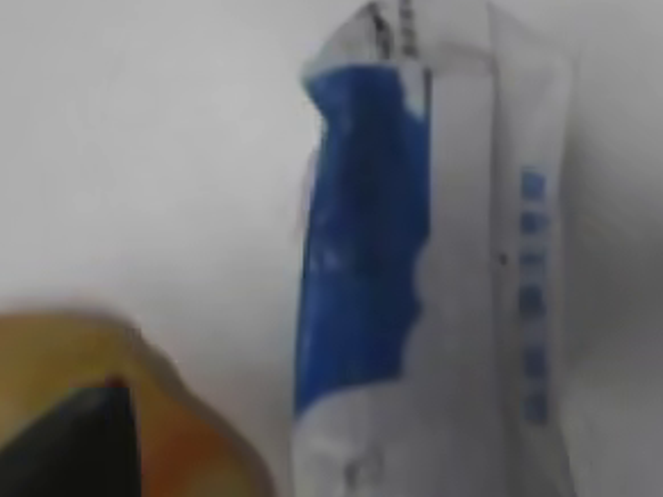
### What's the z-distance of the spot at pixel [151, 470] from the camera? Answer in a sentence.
The range from the camera to the spot at pixel [151, 470] is 21.2 centimeters.

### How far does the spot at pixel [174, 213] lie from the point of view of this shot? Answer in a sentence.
The spot at pixel [174, 213] appears at a camera distance of 23.2 centimeters.

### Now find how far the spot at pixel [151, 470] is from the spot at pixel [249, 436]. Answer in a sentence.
The spot at pixel [249, 436] and the spot at pixel [151, 470] sit about 2.8 centimeters from each other.

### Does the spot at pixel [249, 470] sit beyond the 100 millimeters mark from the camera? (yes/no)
yes

